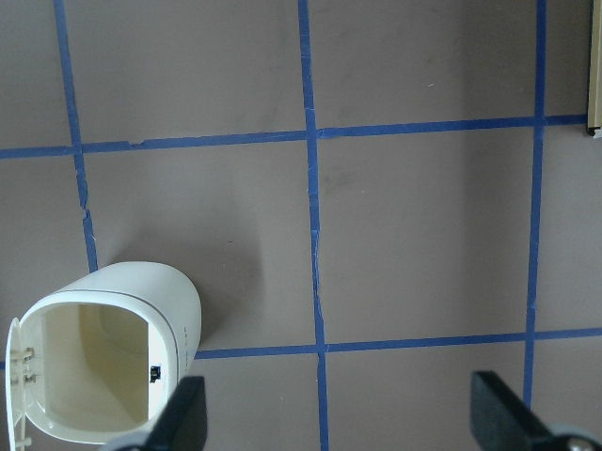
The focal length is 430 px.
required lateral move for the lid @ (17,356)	Left.
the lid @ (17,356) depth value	34.0 cm.
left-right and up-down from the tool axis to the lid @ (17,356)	23.8 cm left; 6.1 cm down.
